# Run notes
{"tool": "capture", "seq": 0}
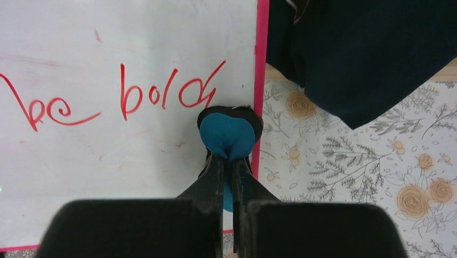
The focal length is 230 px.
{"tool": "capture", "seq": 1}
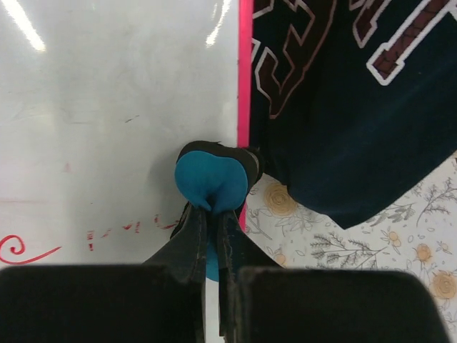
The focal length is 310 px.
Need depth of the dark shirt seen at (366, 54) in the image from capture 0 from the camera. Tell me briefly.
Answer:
150 mm.
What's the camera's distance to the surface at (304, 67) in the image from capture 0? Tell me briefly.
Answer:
About 191 mm from the camera.
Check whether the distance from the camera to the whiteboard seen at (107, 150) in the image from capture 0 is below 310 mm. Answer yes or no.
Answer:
Yes
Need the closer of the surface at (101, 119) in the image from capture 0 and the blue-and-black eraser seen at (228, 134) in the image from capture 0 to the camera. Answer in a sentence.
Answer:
It looks like the blue-and-black eraser seen at (228, 134) in the image from capture 0 is nearer.
